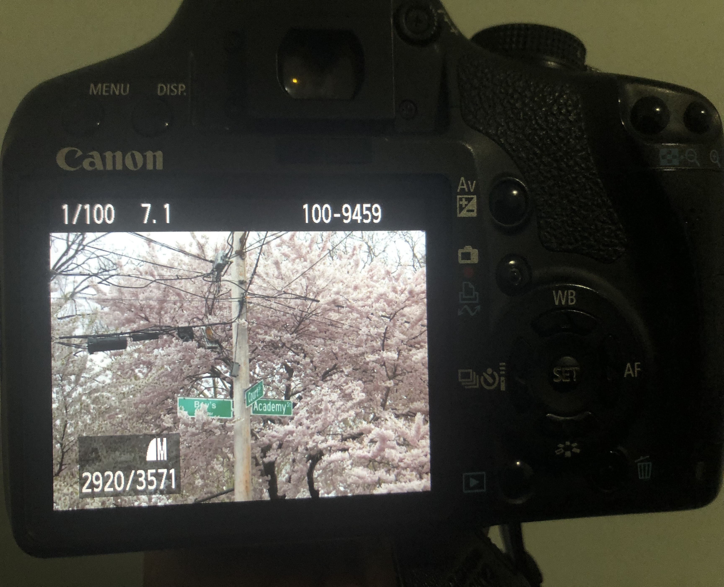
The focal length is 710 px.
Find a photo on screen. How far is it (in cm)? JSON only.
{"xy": [189, 366], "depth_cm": 11.1}
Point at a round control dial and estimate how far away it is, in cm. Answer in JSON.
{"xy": [566, 373], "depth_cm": 11.4}
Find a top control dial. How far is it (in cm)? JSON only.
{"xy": [534, 43], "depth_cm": 12.2}
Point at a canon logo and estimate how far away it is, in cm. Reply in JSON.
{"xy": [107, 160], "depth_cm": 11.1}
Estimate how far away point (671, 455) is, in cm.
11.8
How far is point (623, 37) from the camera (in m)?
0.17
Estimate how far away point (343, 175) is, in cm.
11.4
